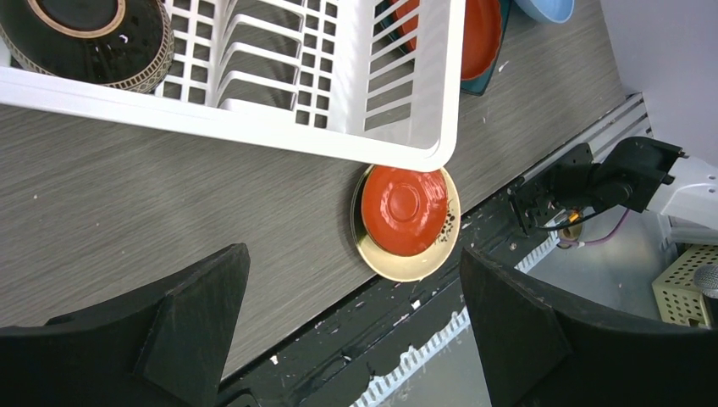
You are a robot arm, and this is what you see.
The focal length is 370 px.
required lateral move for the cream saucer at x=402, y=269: Right
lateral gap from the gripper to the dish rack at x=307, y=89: Left 2 inches
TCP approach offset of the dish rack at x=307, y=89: 10 inches
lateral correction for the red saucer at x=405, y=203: Right 2 inches
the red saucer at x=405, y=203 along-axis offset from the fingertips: 8 inches
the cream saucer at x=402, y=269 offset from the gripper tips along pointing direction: 5 inches
